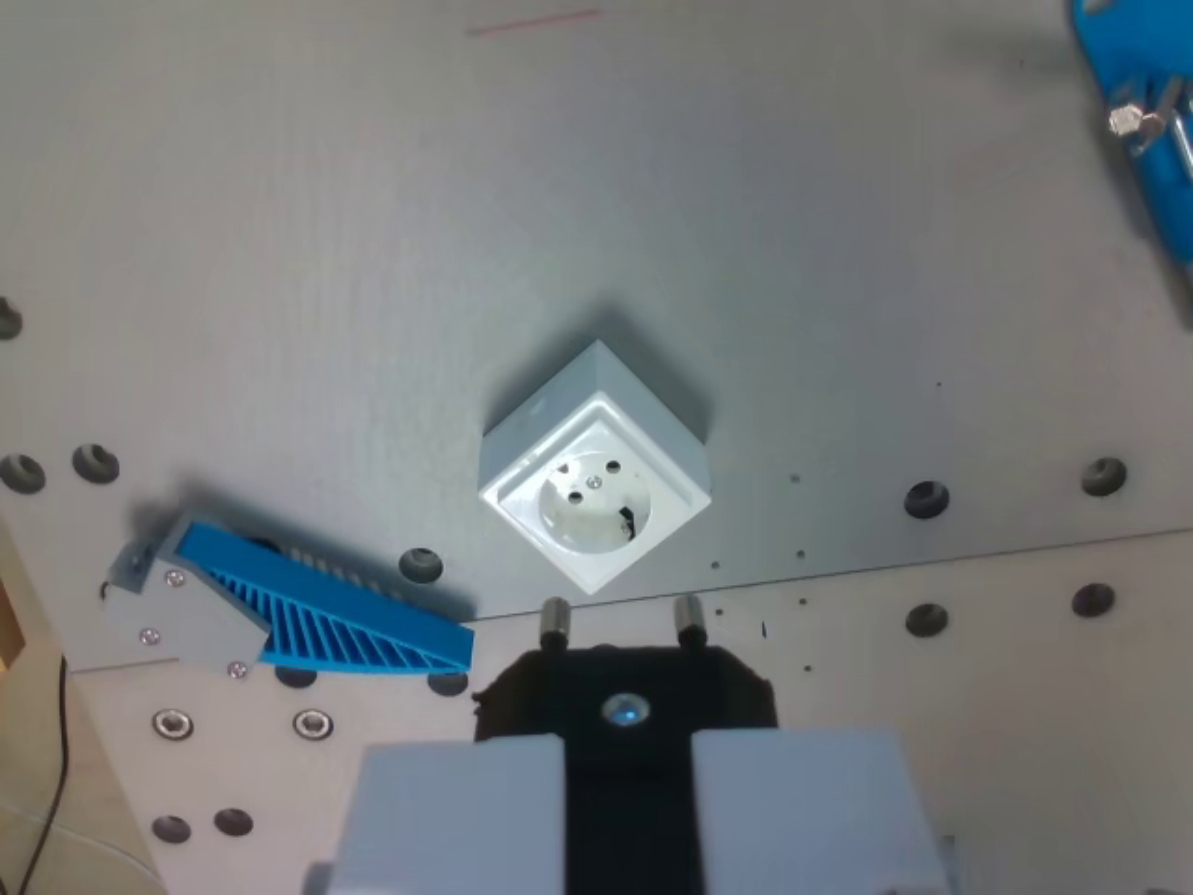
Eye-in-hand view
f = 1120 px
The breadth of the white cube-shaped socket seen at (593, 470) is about 2.9 in.
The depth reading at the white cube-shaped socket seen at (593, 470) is 16.3 in.
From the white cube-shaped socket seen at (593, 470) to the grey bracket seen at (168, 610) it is 6.9 in.
